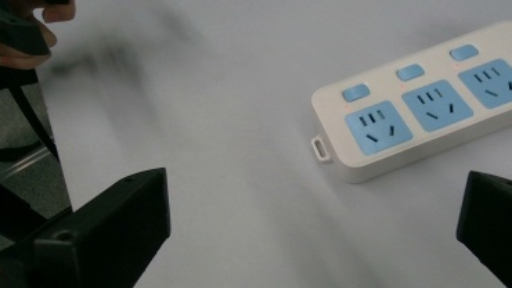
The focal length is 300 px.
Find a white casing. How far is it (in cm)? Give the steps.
Location: (505, 40)
Endpoints: (422, 52), (457, 144)
Apparent span = √((457 - 422)² + (144 - 52)²) = 98 px
Physical span ≈ 7.2 cm
Distance from the camera = focal length · physical span / apparent span = 300 · 7.2 / 98 = 22.0 cm
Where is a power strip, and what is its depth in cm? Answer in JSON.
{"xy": [411, 108], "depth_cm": 19.9}
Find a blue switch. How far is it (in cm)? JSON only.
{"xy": [467, 51], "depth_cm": 21.4}
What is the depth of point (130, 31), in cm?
35.4
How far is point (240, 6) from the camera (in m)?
0.34
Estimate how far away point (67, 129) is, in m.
0.29
